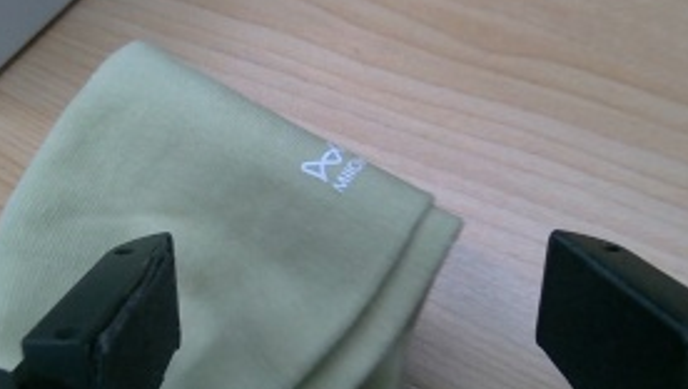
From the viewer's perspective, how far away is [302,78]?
0.548 feet

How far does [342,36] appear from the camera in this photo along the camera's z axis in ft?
0.58

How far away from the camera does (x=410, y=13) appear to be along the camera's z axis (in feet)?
0.60

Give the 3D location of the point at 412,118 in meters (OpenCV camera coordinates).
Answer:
(0.020, -0.022, 0.162)

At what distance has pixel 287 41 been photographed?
174 mm

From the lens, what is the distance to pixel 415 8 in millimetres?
184

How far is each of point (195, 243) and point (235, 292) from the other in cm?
1.3

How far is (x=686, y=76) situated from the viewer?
0.17 meters

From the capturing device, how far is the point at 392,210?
4.13 inches

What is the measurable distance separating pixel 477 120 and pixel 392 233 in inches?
2.85

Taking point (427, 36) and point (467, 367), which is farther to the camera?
point (427, 36)

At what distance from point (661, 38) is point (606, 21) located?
18 mm

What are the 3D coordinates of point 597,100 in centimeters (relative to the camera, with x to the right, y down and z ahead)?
(7.6, -2.8, 16.9)

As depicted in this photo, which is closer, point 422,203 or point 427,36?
point 422,203

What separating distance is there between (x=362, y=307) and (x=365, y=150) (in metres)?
0.06

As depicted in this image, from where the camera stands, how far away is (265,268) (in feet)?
0.35

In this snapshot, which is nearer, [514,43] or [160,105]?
[160,105]

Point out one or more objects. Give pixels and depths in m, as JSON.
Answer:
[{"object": "socks", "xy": [210, 228], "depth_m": 0.112}]
